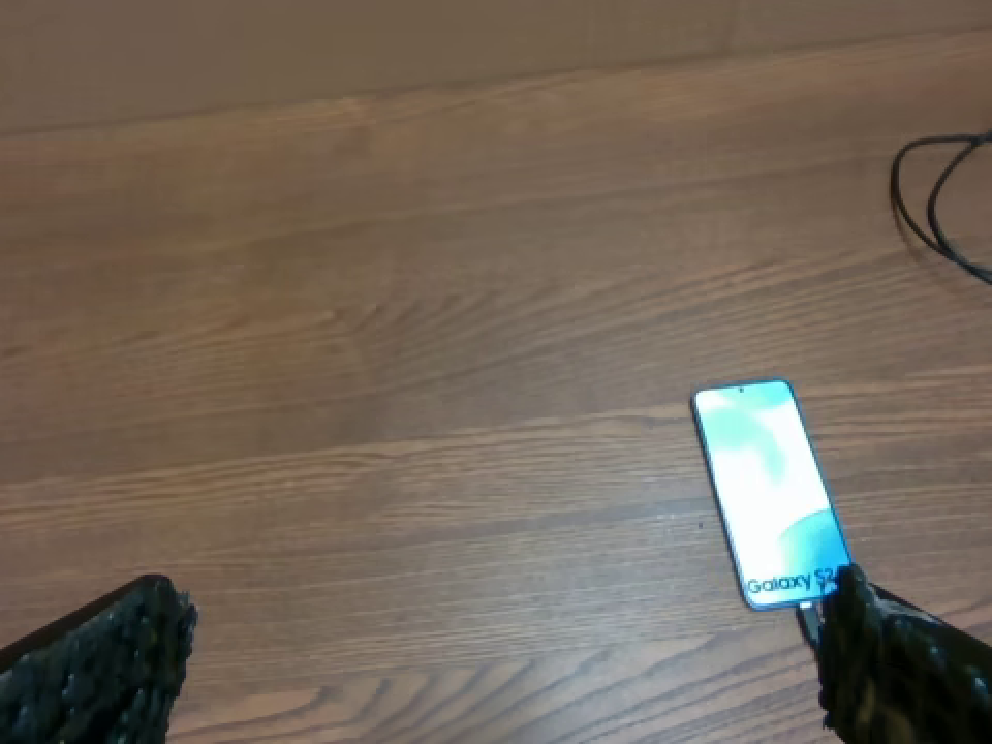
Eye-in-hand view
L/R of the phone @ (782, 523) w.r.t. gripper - right
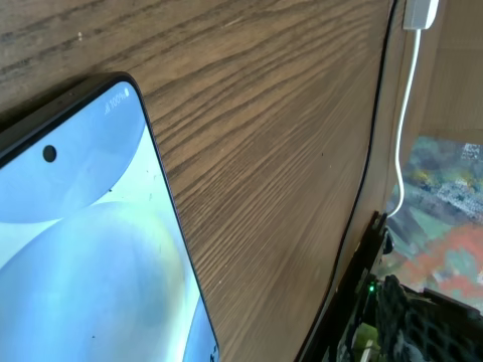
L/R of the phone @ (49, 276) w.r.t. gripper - left
